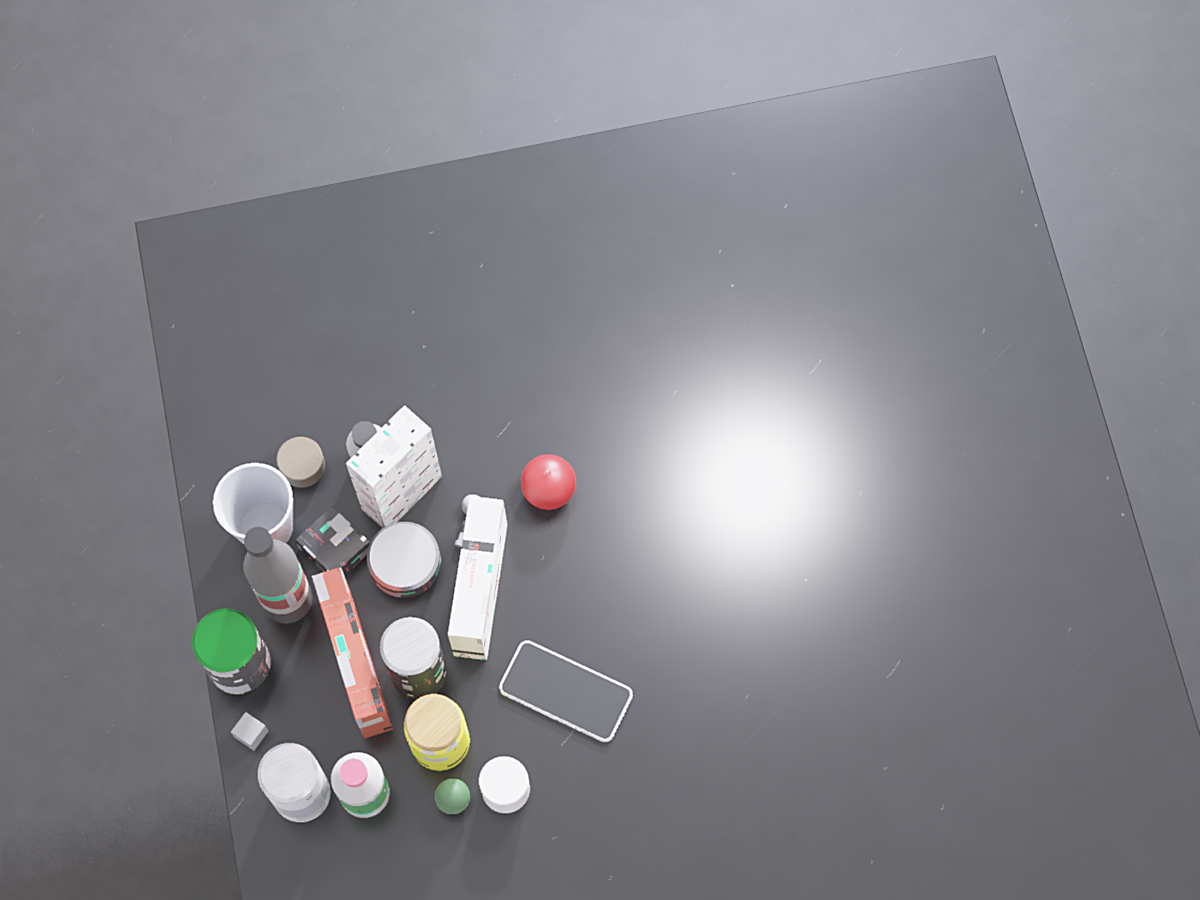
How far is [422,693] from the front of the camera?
270.9 centimetres

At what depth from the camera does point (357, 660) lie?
2655 mm

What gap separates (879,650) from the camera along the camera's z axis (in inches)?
108.17

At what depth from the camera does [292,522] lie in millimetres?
2786

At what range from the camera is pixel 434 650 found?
103.50 inches

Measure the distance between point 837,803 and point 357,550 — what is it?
2.062 feet

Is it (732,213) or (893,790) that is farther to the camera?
(732,213)

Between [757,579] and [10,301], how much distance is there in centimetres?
144.6

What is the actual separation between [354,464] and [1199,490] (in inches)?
57.03

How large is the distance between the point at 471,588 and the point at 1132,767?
2.570ft

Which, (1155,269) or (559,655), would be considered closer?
(559,655)

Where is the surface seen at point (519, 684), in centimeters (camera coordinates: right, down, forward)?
(-9.3, 27.2, 273.1)

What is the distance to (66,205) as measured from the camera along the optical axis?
3.694m

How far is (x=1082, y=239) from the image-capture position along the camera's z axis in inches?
143.72

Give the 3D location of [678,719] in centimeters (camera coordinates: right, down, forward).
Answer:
(9.1, 31.1, 272.3)

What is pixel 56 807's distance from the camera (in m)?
3.373

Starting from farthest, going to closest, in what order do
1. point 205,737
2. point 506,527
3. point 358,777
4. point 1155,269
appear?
point 1155,269 > point 205,737 > point 506,527 > point 358,777
